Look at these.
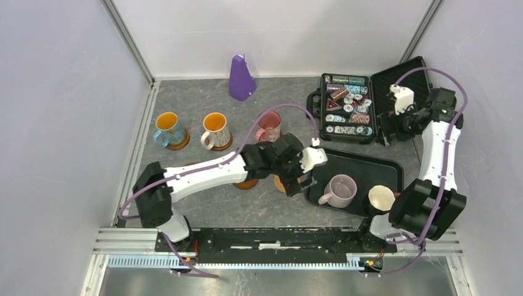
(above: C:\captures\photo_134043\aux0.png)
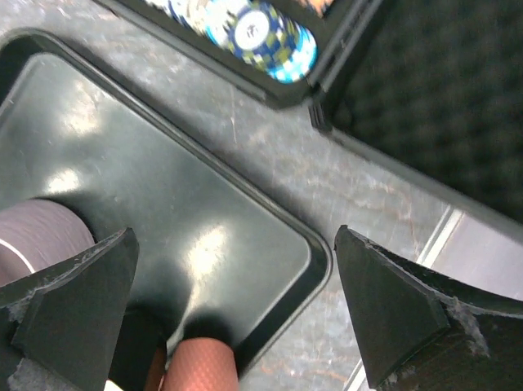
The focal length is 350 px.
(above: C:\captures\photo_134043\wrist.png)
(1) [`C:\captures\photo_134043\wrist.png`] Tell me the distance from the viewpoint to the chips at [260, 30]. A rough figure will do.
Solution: approximately 241 mm
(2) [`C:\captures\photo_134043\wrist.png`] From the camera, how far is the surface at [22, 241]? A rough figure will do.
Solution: approximately 248 mm
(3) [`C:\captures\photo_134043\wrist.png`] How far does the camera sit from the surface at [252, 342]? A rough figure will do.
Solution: approximately 346 mm
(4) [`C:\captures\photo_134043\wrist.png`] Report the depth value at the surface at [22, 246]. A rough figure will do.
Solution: approximately 245 mm
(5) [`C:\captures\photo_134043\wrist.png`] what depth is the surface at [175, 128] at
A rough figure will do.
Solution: approximately 290 mm
